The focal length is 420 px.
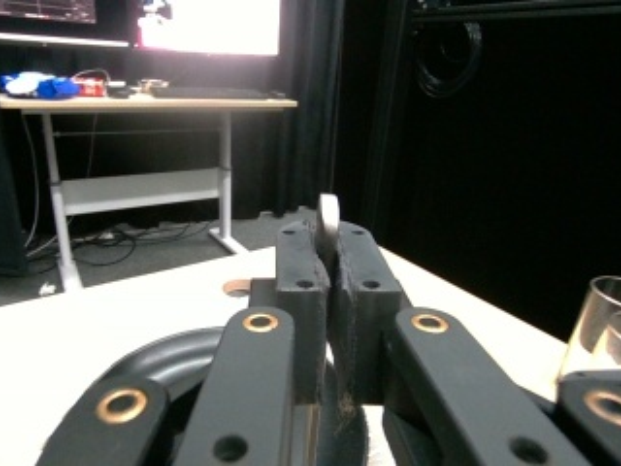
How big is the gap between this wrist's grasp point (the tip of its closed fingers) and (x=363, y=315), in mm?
36

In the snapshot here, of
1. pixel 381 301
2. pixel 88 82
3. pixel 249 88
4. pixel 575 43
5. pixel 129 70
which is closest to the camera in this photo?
pixel 381 301

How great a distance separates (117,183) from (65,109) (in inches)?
23.24

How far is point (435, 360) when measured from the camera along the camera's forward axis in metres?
0.064

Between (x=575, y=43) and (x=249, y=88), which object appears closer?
(x=575, y=43)

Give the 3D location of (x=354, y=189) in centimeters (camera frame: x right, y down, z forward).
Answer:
(15.4, -15.7, 154.2)

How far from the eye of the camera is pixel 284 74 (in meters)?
2.204

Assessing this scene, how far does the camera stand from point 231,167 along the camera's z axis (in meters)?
2.236

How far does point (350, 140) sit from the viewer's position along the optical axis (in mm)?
1466

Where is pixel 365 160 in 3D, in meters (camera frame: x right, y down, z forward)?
(0.193, -0.258, 1.516)

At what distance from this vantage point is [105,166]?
1794 millimetres

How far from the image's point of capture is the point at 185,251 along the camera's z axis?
6.333 ft

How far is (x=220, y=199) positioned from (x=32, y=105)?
97.1 centimetres

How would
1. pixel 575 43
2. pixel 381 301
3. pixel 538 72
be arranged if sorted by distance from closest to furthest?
pixel 381 301 → pixel 575 43 → pixel 538 72

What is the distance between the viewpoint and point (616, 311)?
33.3cm

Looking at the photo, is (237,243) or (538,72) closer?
(538,72)

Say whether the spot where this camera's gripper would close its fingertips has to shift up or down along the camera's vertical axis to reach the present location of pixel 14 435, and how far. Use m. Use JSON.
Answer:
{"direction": "down", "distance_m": 0.141}

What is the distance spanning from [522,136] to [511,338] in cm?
91.3

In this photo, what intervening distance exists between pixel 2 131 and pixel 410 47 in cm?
132.0

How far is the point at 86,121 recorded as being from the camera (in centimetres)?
166.9

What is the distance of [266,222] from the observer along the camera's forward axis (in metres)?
2.391

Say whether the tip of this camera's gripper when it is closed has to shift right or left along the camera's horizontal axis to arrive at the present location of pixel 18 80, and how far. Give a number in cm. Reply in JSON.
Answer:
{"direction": "left", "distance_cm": 82.5}

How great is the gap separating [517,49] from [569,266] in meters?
0.608

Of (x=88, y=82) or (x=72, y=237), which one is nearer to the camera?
(x=88, y=82)

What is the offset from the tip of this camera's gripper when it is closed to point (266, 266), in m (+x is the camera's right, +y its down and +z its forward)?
(-0.061, 0.039, 0.460)

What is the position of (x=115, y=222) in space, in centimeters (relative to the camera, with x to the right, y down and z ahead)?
(-98.0, -5.3, 204.7)

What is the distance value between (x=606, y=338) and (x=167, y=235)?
1.983 metres
